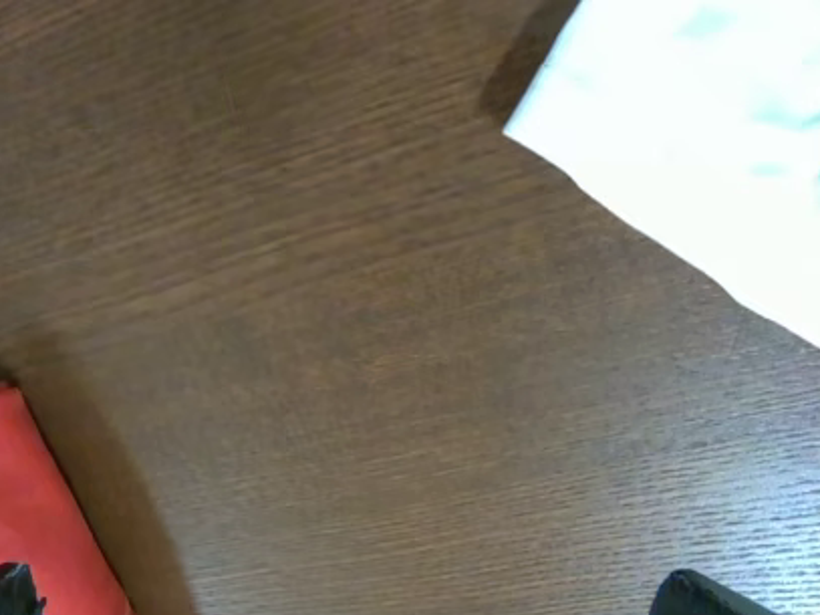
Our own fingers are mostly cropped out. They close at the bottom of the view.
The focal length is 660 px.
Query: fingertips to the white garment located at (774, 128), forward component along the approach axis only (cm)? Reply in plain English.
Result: 11.1 cm.
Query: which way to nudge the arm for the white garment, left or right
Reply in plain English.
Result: Hmm, right.
